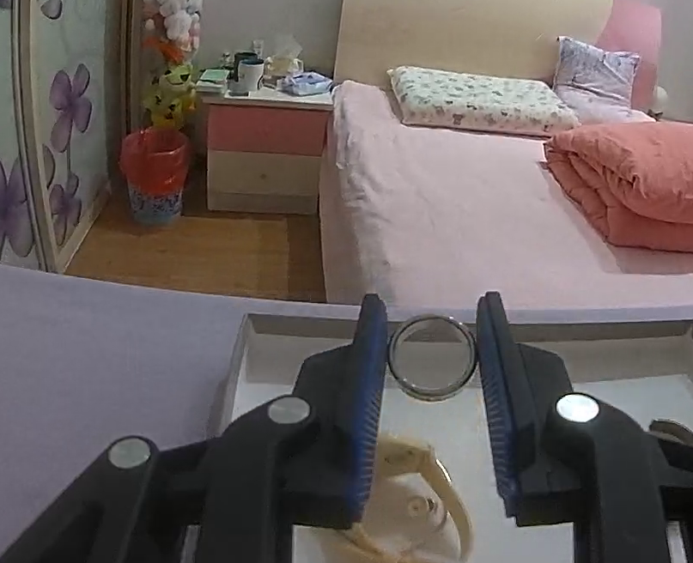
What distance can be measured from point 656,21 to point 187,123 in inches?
83.83

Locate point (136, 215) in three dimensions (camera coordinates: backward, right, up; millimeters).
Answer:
(-1853, -790, 213)

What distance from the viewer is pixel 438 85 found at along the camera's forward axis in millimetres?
1804

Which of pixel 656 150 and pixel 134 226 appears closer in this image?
pixel 656 150

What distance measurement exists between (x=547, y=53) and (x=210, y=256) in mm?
1591

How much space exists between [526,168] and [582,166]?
18.7cm

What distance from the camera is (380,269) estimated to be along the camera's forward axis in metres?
1.022

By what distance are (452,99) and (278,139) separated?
638 mm

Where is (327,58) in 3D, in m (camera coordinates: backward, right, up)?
(-2.019, -0.095, 0.898)

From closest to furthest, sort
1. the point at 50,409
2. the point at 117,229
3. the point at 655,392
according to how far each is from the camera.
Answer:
the point at 50,409
the point at 655,392
the point at 117,229

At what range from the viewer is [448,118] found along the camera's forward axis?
5.510 feet

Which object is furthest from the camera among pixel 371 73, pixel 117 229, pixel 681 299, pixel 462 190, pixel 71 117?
pixel 371 73

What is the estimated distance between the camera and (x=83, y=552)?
62 millimetres

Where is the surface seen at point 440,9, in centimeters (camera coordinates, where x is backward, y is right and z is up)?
(-187.0, 35.6, 107.1)

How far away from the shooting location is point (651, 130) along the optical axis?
1.220 metres

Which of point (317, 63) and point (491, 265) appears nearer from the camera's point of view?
point (491, 265)

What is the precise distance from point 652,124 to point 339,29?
123.6 centimetres

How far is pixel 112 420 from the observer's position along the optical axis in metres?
0.279

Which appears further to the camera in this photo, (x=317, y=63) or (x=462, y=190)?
(x=317, y=63)

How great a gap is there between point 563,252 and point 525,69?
1.256m

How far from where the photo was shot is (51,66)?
1.298 metres

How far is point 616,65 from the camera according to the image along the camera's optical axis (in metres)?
1.901

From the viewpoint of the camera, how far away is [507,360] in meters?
0.095
